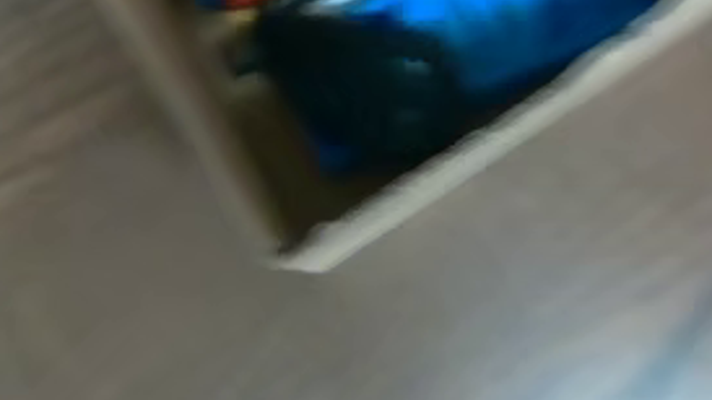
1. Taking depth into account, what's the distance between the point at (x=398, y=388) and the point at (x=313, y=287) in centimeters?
5.0 cm
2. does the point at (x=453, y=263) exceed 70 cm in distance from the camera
No
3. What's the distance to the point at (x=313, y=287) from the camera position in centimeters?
33.2 cm
